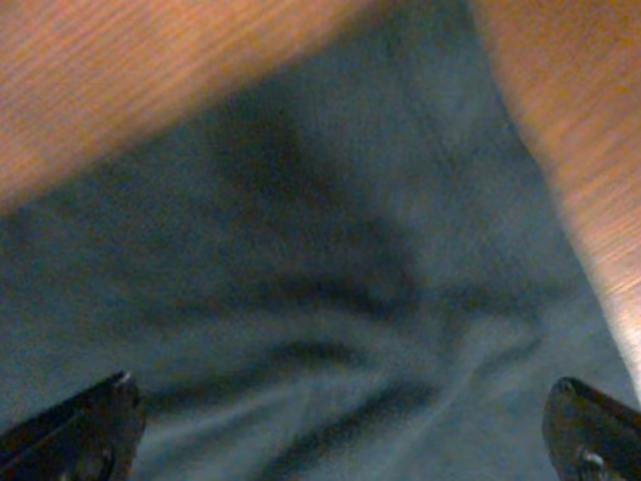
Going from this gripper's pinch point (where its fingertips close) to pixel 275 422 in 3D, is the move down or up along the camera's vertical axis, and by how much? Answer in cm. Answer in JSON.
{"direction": "down", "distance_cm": 2.4}

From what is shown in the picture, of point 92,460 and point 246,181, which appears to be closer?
point 92,460

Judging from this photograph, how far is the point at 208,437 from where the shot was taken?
0.14 meters

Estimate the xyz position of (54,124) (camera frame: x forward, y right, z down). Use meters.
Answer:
(0.132, -0.079, -0.034)

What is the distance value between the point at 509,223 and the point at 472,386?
5.4cm

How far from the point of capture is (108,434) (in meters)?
0.08

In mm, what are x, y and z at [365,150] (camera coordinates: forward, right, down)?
(130, 14, -27)

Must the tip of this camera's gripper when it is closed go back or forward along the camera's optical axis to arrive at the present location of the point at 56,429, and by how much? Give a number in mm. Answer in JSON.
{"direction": "back", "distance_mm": 25}

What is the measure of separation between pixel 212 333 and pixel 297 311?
2.7cm

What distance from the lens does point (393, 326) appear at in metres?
0.14

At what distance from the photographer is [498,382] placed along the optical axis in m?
0.14

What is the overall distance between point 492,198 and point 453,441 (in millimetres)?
80

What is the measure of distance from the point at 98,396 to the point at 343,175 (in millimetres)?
84

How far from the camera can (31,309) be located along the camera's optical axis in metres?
0.14

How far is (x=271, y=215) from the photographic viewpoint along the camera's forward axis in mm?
133

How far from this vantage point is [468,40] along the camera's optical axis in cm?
12.7

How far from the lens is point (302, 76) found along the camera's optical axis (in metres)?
0.13

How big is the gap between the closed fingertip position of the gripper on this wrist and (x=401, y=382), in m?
0.05

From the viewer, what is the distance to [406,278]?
0.13 metres

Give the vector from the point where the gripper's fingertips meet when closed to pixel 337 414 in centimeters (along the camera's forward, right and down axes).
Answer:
(4.4, 0.1, 2.1)

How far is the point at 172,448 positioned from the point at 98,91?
113 millimetres

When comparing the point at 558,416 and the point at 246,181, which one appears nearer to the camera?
the point at 558,416

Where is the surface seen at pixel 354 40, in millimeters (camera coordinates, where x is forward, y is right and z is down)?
(128, 10, -59)

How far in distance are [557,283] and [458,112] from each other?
0.204 ft
